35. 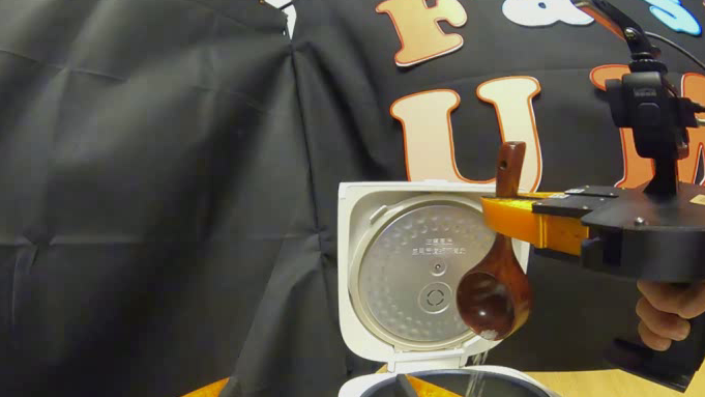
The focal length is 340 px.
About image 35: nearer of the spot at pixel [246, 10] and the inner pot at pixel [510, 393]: The inner pot at pixel [510, 393].
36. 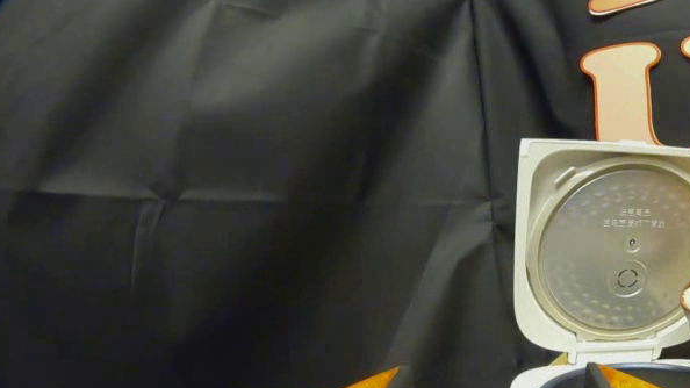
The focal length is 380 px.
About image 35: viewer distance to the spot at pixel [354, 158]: 0.882 meters.
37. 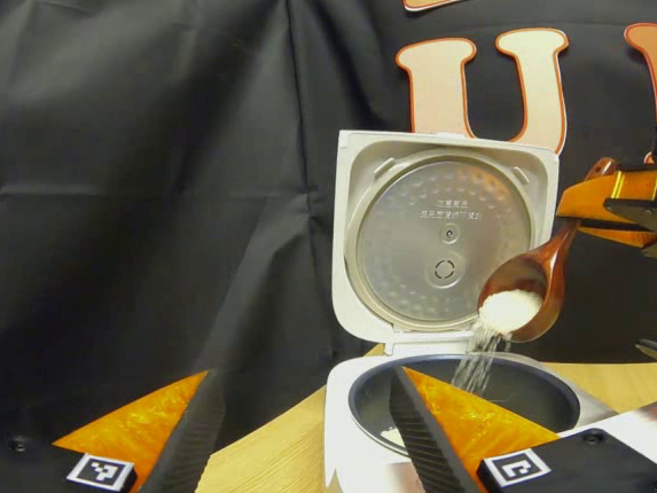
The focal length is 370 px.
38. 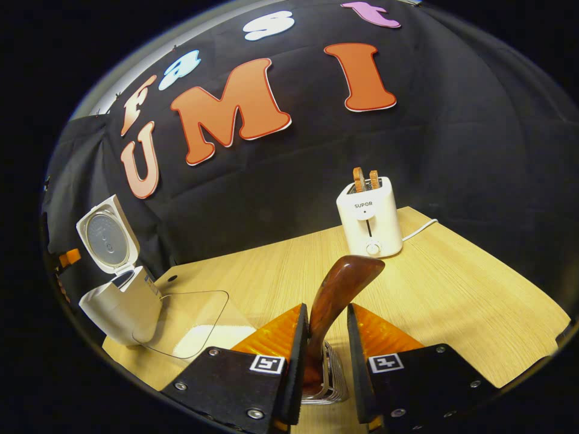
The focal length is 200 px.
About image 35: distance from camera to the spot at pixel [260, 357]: 0.626 meters.
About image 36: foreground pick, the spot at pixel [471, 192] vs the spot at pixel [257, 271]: The spot at pixel [257, 271].
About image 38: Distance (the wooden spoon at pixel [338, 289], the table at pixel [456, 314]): 0.237 meters.
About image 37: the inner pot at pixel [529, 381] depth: 0.308 meters.
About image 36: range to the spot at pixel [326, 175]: 0.658 meters.
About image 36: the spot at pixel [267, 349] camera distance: 0.575 meters.
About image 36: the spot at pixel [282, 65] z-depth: 0.636 meters.
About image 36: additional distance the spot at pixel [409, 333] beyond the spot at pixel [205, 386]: 0.147 meters.
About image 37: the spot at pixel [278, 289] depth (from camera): 0.760 meters.
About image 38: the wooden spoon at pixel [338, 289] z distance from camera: 0.104 meters.
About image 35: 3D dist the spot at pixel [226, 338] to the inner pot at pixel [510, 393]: 0.557 meters.
